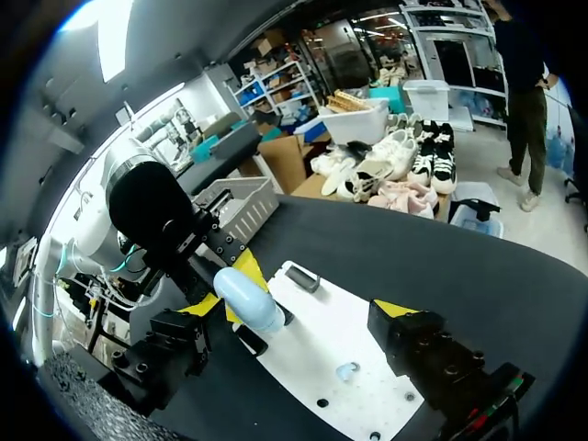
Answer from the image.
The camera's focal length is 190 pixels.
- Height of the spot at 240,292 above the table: 17.0 cm
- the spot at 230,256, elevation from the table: 17.0 cm
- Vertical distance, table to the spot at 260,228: 0.0 cm
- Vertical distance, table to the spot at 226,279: 17.6 cm
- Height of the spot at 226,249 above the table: 17.3 cm
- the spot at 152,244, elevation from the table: 21.0 cm
